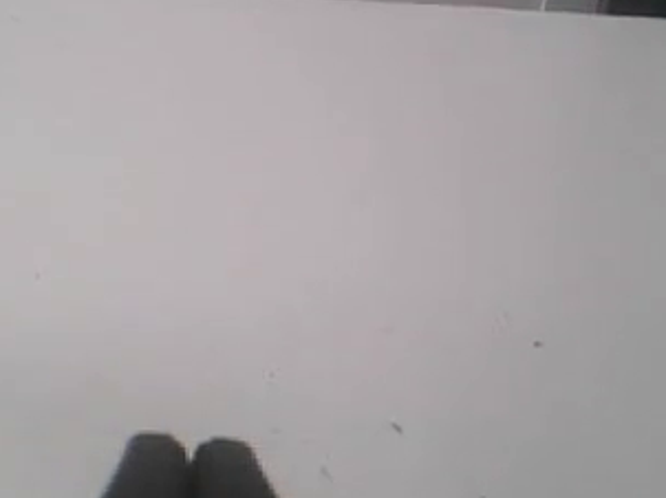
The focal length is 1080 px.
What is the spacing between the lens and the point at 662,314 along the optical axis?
1.529ft

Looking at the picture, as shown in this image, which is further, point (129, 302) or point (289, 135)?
point (289, 135)

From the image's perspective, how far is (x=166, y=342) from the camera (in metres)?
0.412

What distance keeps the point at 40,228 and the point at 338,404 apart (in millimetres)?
162

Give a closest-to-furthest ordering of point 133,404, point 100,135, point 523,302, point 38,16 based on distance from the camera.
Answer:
point 133,404 < point 523,302 < point 100,135 < point 38,16

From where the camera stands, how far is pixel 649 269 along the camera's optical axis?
1.619 ft

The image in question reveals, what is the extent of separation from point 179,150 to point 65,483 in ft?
0.753

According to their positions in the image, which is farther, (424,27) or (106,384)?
(424,27)

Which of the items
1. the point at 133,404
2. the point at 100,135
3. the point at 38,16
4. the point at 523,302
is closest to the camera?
the point at 133,404

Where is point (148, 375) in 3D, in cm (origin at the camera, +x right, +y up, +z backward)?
(-6.7, -4.7, -39.4)

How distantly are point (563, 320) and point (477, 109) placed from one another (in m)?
0.188

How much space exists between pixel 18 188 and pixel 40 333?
0.357 feet

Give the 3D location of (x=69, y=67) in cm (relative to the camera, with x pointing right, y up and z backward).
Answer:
(-14.9, 10.4, -60.3)

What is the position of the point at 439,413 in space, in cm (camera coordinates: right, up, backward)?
(3.7, -5.9, -39.8)

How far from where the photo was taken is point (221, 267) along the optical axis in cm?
45.7

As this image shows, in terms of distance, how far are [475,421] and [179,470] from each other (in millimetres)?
296

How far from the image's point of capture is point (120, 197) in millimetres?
494

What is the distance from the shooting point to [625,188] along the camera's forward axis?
1.809 feet

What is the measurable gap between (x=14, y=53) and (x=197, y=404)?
0.311 meters

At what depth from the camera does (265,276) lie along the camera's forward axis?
45.5cm

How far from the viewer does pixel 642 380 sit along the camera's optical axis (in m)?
0.428

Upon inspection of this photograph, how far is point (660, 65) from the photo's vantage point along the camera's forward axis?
0.684 metres

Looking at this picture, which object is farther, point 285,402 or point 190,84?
point 190,84
